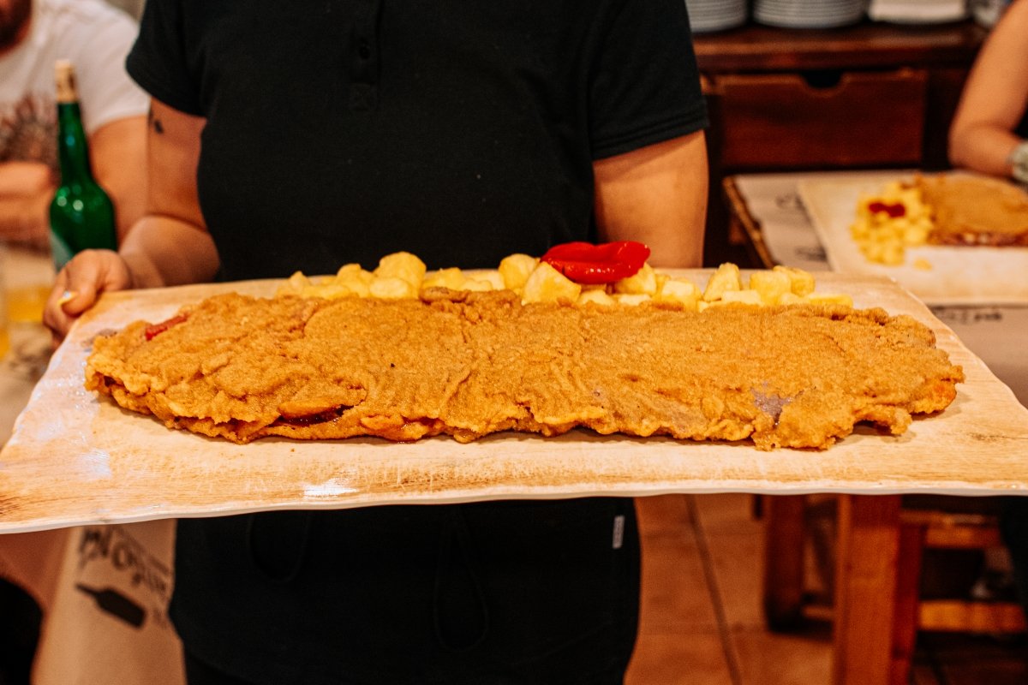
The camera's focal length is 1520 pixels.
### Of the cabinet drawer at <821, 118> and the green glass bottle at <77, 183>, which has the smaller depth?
The green glass bottle is closer to the camera.

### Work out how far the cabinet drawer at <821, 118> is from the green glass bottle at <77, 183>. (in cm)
Estimated: 136 cm.

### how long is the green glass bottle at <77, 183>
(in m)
Estimated 0.27 m.

